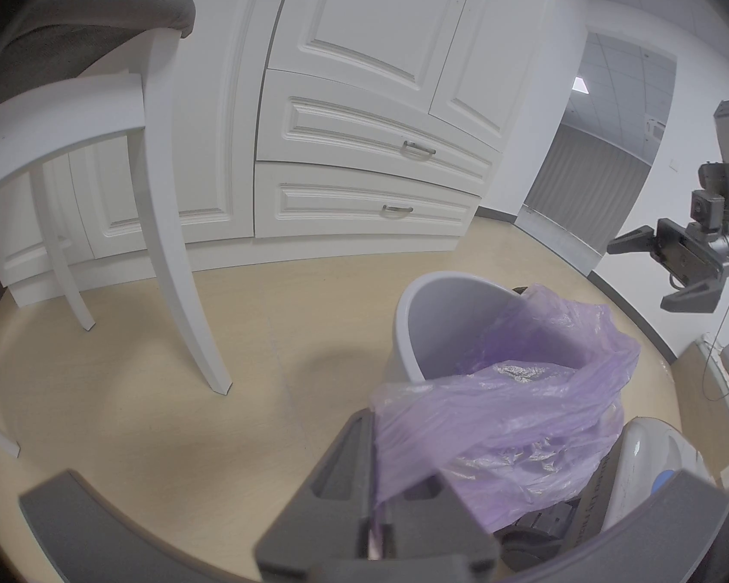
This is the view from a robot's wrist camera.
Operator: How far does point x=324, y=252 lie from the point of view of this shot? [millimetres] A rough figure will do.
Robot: 644 mm
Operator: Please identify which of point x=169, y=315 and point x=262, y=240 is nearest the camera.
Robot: Point x=169, y=315
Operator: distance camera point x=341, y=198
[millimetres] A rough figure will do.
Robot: 546 mm
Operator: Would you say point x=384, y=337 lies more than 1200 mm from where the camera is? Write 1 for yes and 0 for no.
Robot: 0
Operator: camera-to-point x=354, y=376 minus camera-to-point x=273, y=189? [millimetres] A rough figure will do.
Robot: -76 mm
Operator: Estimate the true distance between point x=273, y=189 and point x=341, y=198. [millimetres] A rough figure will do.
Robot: 171 mm
